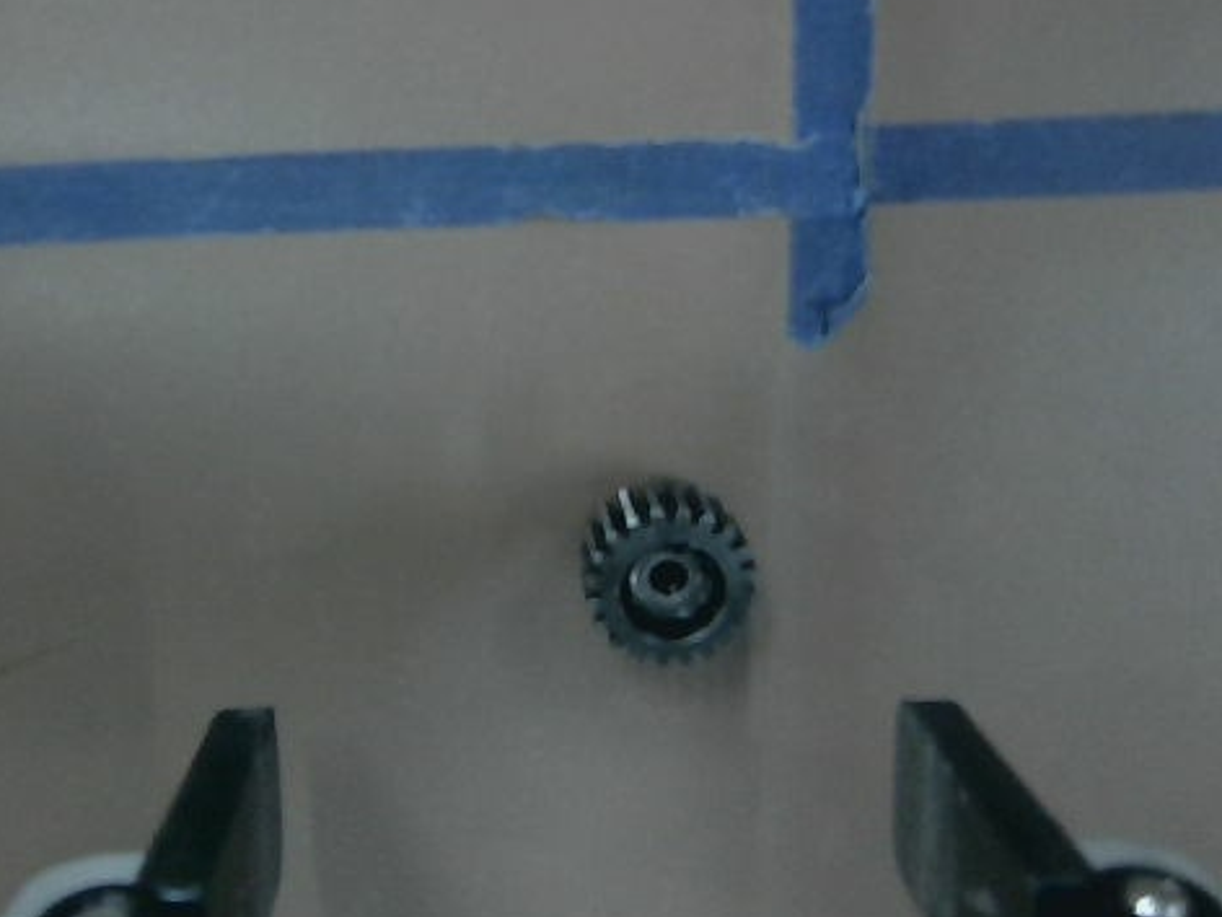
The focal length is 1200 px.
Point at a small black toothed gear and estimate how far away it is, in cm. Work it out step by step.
Position in the image: (669, 558)
Opposite edges: (669, 480), (669, 659)
Span in pixels = 659 − 480 = 179 px
Physical span ≈ 2.3 cm
Depth = focal length × physical span / span in pixels = 1200 × 2.3 / 179 = 15.4 cm
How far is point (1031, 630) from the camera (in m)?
0.164
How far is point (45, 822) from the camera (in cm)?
16.6
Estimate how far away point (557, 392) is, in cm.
15.7
